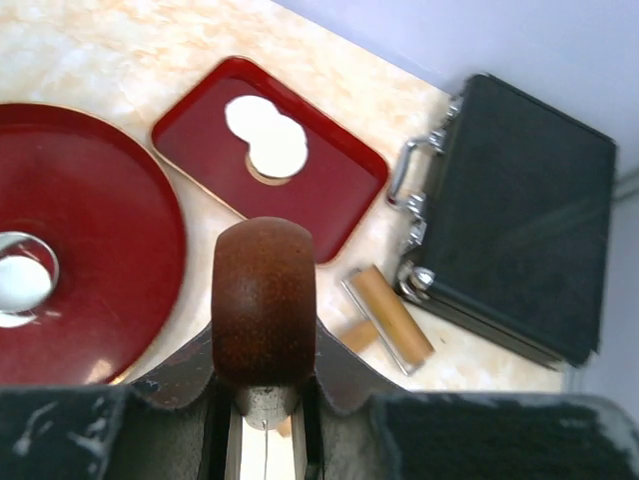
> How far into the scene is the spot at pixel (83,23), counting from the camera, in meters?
0.476 meters
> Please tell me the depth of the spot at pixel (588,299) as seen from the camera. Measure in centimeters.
46.2 centimeters
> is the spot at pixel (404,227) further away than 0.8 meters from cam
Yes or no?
no
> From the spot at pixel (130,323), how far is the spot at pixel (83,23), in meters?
0.356 meters
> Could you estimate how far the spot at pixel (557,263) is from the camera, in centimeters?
46.7 centimeters
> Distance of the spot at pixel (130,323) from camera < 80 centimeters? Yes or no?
yes
